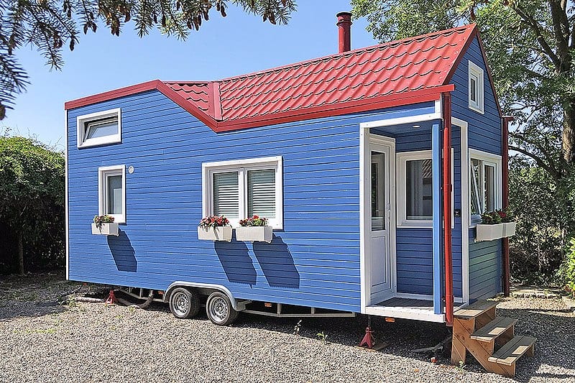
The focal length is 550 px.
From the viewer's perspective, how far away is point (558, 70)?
448 inches

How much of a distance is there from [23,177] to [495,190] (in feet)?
32.1

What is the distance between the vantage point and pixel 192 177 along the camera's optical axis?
823 centimetres

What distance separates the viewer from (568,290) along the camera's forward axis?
33.9 feet

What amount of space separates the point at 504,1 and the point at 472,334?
3.55 m

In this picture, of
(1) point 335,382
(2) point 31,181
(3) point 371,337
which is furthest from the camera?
(2) point 31,181

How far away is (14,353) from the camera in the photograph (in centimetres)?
662

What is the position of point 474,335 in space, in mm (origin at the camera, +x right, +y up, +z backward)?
(2037, -1564, -5973)

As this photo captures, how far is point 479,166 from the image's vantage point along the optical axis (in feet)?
24.9

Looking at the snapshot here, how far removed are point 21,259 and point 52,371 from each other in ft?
27.3

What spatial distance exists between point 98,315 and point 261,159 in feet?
12.2

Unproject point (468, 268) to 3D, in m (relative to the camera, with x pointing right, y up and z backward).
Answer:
(2.25, -0.96, -6.83)

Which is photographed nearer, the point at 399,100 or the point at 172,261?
the point at 399,100

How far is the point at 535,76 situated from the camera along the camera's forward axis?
11023mm

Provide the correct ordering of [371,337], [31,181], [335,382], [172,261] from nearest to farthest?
[335,382] → [371,337] → [172,261] → [31,181]

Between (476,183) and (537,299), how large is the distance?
384 cm

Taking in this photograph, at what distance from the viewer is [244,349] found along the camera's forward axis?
668 cm

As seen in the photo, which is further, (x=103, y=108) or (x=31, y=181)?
(x=31, y=181)

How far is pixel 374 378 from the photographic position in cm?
567

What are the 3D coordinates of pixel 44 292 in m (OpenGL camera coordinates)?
(-4.91, -2.03, -11.08)

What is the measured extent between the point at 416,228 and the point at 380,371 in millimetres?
2064

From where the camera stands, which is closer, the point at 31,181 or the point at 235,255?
the point at 235,255

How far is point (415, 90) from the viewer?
625cm
